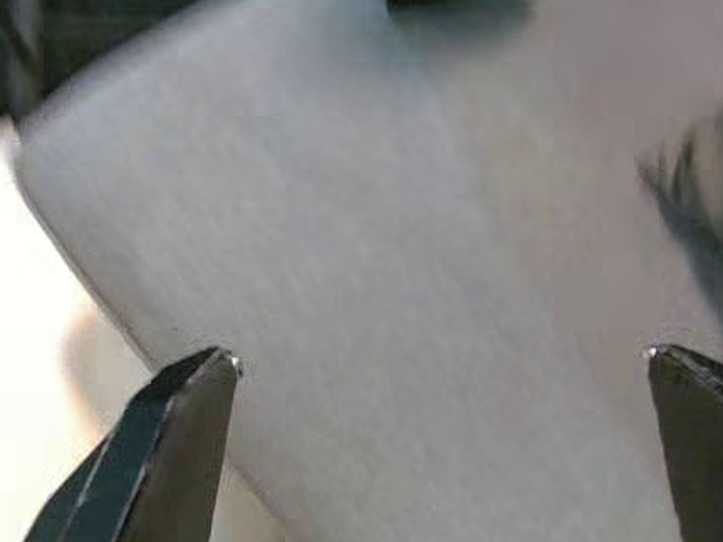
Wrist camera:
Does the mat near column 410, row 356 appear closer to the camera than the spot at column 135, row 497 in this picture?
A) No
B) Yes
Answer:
A
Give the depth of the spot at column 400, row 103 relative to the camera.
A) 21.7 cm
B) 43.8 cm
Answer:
B
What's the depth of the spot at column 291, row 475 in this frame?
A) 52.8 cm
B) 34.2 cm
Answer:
B
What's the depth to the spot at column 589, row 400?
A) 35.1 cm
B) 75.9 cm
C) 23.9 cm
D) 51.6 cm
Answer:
A
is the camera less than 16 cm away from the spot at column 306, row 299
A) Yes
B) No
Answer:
B
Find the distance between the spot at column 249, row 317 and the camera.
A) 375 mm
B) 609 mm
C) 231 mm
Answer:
A
